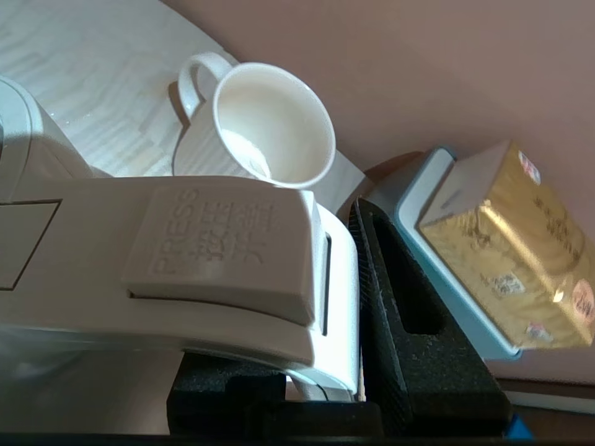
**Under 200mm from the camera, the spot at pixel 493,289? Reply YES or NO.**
NO

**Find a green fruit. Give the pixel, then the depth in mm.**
I don't see the green fruit anywhere in the frame.

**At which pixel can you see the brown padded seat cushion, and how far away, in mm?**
I don't see any brown padded seat cushion in this image.

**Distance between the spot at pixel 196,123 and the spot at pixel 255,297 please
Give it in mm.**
230mm

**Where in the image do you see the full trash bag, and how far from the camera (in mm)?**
I'd need a view that shows the full trash bag, and this one doesn't.

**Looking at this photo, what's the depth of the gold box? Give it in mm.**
279mm

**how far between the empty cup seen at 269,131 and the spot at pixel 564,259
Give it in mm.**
237mm

